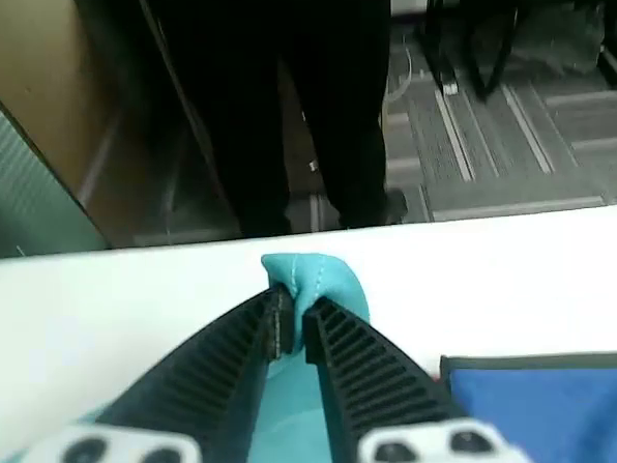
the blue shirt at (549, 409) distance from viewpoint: 11.3 inches
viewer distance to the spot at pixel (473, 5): 67.4 inches
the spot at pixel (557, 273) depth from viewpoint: 15.7 inches
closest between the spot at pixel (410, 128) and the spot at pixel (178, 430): the spot at pixel (178, 430)
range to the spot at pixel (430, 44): 74.7 inches
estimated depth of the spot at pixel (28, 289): 18.9 inches
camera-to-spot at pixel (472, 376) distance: 12.6 inches
